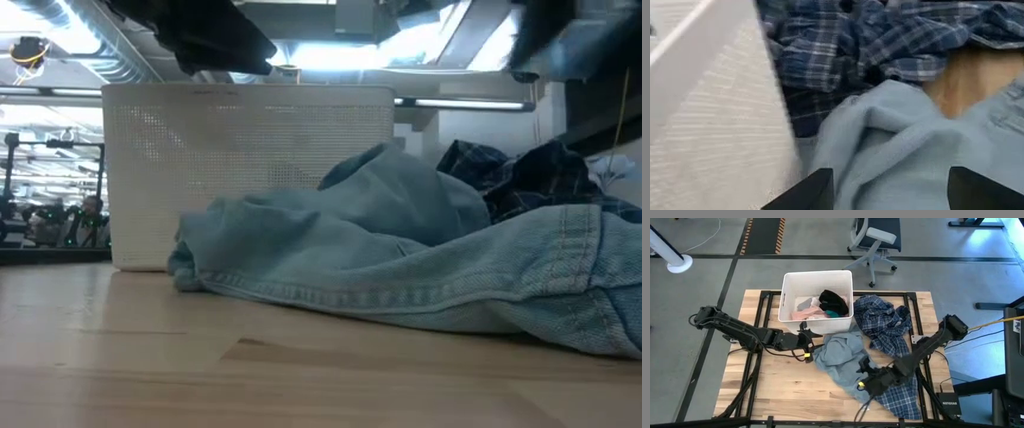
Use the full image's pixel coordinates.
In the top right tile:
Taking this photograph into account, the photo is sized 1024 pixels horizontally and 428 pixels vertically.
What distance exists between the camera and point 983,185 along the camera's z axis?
0.083 metres

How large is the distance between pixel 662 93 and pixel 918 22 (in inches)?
14.38

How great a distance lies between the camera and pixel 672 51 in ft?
0.507

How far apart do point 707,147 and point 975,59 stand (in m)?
0.444

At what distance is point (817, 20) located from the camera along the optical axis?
452 mm

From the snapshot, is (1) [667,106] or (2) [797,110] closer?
(1) [667,106]

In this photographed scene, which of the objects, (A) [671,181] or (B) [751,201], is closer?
(A) [671,181]

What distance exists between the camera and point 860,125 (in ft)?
0.953

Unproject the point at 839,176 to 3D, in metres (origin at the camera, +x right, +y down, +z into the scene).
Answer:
(0.002, 0.060, 0.284)

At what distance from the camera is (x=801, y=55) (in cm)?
42.6

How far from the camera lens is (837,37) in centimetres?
43.7

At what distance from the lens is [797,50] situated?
431 millimetres

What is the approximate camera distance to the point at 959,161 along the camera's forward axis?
0.897 ft

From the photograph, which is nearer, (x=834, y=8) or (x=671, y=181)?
(x=671, y=181)

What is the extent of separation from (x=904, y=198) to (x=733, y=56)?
160 millimetres

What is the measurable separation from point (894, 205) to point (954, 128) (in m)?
0.084

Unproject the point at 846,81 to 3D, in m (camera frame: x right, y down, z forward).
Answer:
(0.013, -0.029, 0.438)
